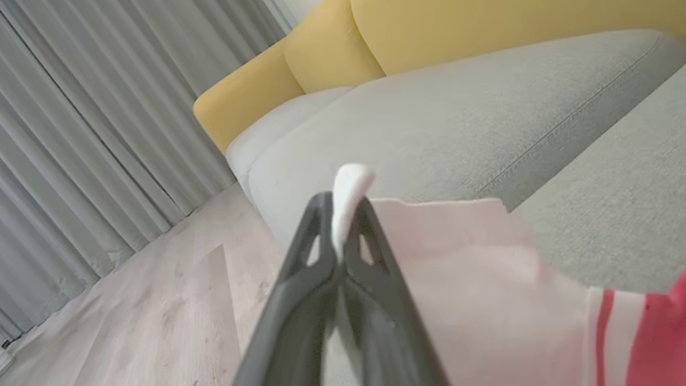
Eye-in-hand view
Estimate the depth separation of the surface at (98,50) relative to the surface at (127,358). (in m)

About 1.48 m

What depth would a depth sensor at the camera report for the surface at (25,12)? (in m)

About 2.96 m

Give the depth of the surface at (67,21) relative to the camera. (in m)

About 3.05 m

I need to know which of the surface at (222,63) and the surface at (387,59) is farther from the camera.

The surface at (222,63)

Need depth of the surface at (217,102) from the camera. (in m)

About 2.61 m

